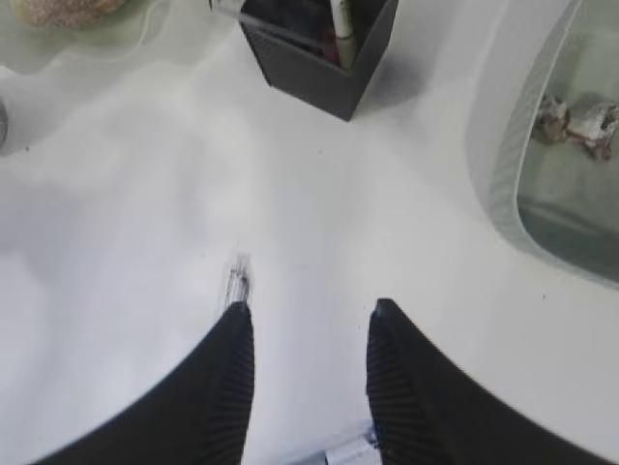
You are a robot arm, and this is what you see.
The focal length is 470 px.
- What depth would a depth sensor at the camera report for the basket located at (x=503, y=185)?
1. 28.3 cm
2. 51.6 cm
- 1.
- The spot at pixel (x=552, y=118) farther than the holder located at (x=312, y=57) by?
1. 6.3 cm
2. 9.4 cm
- 1.
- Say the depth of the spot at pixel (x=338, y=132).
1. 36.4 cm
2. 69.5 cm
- 1.
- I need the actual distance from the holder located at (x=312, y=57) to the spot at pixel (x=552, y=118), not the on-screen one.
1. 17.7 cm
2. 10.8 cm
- 1.
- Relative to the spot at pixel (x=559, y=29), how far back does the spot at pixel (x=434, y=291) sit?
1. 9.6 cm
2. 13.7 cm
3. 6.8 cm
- 3.
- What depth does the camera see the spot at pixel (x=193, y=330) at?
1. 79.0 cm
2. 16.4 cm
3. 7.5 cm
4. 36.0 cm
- 4.
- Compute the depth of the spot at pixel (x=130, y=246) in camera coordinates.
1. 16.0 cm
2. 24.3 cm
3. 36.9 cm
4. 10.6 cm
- 3.
